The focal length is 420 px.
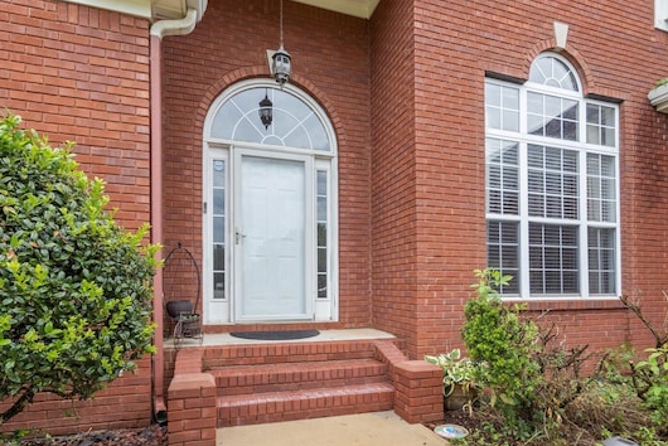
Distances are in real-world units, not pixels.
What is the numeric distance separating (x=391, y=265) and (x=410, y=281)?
46 cm

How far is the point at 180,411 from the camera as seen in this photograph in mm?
2808

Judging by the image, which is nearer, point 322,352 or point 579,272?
point 322,352

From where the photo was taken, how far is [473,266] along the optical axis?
4.47 meters

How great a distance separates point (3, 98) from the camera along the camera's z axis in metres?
3.20

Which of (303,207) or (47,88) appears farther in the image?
(303,207)

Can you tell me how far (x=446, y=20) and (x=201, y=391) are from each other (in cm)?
431

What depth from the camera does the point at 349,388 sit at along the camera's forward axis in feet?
12.3

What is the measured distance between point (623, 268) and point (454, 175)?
2739mm

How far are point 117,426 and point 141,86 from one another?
2.77 meters

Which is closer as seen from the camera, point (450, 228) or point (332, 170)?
point (450, 228)

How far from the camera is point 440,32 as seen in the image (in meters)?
4.52

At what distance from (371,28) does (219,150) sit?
8.28ft

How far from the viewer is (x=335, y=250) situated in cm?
517

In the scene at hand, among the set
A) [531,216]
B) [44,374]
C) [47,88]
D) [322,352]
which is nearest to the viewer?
[44,374]

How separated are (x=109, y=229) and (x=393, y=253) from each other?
122 inches

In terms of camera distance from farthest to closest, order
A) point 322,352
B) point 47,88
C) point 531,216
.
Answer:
1. point 531,216
2. point 322,352
3. point 47,88

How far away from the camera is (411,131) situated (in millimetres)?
4432

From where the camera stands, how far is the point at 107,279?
7.32 feet

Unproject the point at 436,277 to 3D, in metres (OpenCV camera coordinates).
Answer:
(1.05, 0.57, 4.29)

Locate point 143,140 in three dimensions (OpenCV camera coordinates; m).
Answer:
(-1.61, -0.69, 3.50)

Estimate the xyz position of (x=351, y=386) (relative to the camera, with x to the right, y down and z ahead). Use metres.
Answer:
(0.16, 1.52, 3.82)

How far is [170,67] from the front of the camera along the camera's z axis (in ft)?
15.3
